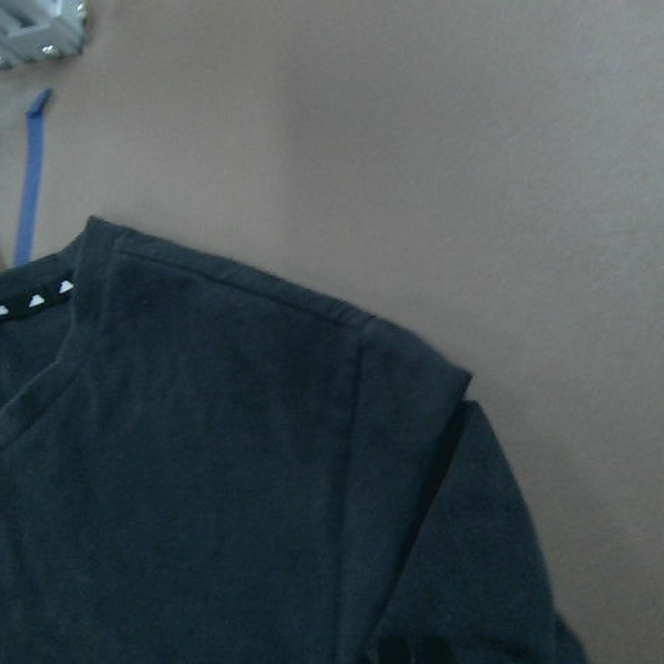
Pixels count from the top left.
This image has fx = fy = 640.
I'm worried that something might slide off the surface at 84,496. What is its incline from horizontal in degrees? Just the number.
1
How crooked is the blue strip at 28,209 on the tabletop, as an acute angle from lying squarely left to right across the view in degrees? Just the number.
86
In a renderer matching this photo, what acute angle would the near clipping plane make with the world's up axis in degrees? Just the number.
68
